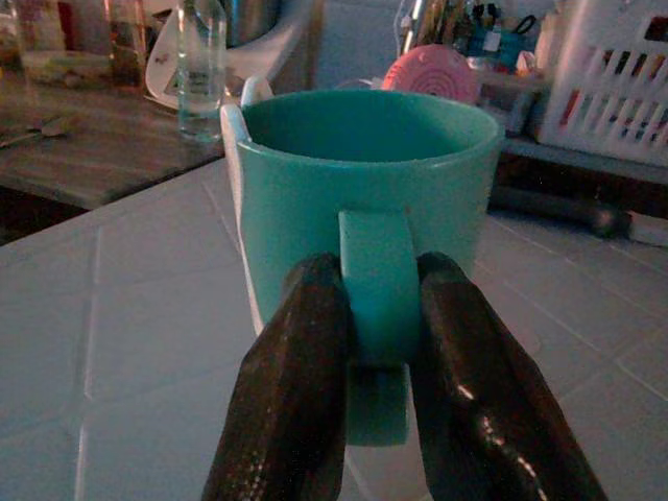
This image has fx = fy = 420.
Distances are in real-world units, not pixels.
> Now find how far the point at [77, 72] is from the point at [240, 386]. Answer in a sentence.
Between the point at [240, 386] and the point at [77, 72], the distance is 1.016 m.
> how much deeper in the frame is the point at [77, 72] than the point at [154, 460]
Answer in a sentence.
The extra depth of the point at [77, 72] over the point at [154, 460] is 0.689 m.
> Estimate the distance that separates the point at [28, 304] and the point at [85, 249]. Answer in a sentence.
The point at [85, 249] lies at a distance from the point at [28, 304] of about 0.071 m.
